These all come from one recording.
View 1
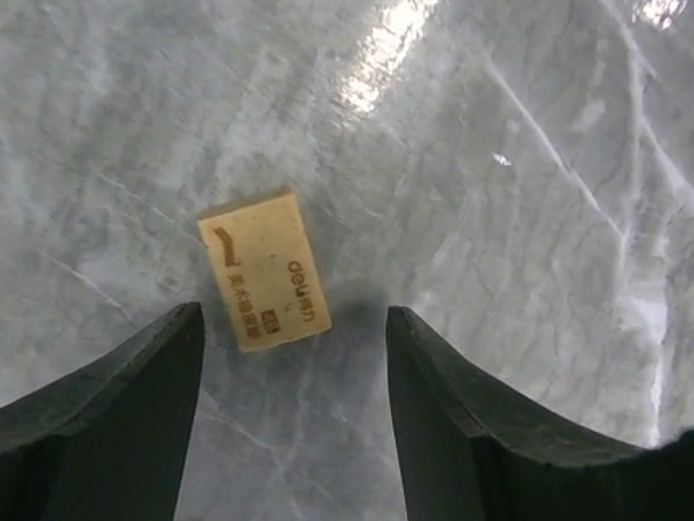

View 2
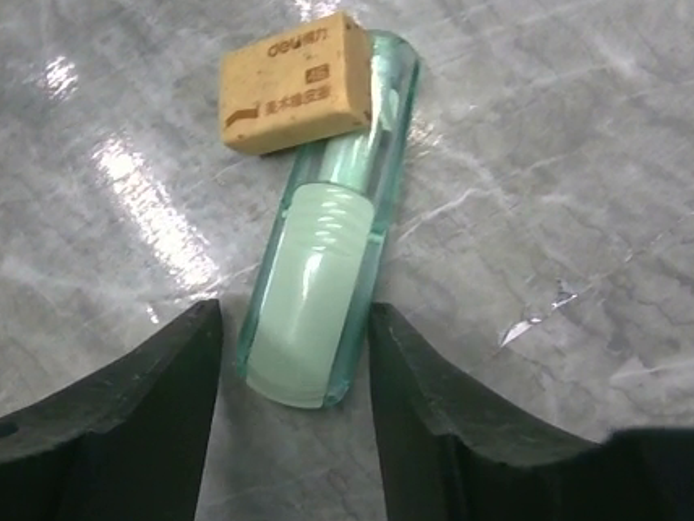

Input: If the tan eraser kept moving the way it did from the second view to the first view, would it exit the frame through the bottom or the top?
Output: The bottom
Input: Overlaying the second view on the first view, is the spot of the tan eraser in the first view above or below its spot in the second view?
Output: Below
